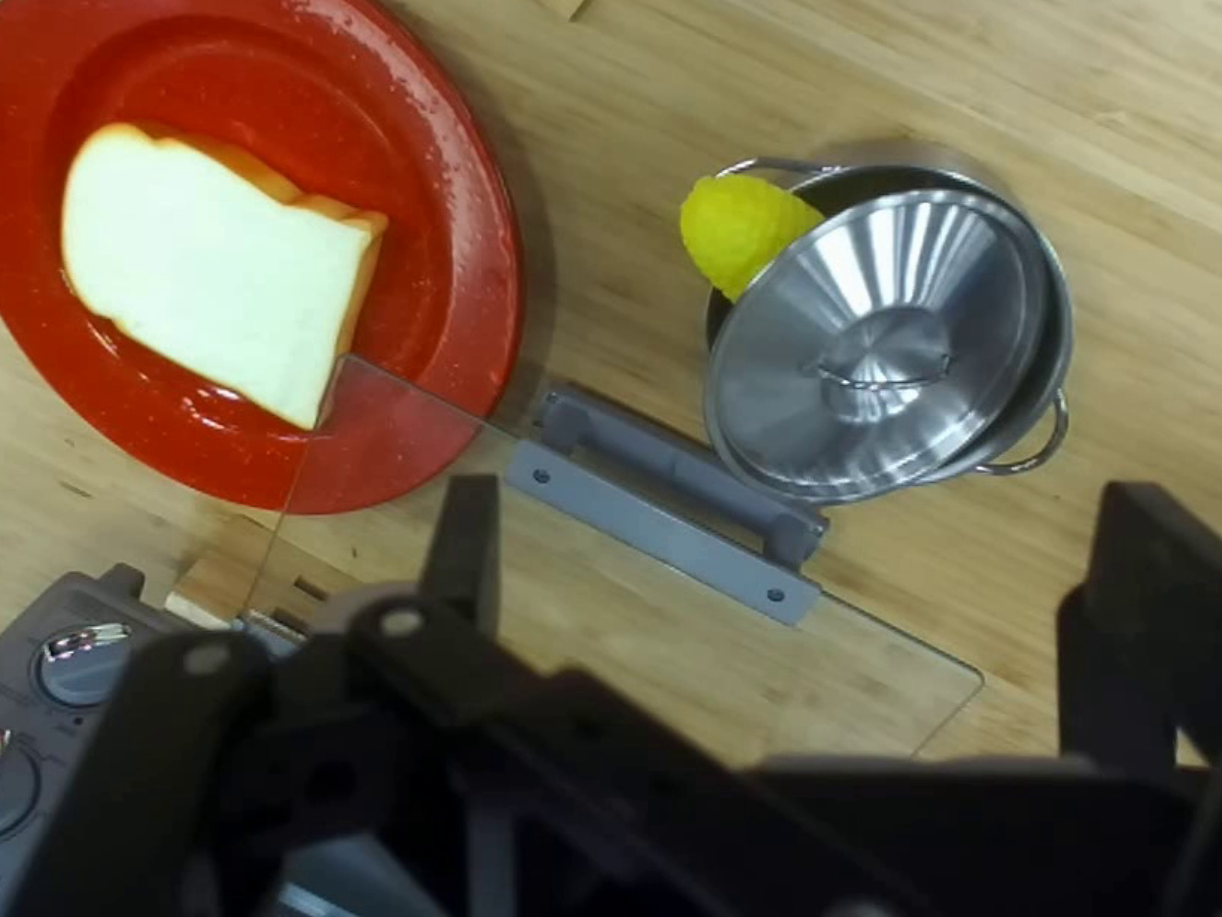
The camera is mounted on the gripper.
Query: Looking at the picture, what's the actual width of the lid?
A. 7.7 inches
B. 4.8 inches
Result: B
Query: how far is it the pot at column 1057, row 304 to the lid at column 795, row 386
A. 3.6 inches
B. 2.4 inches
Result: A
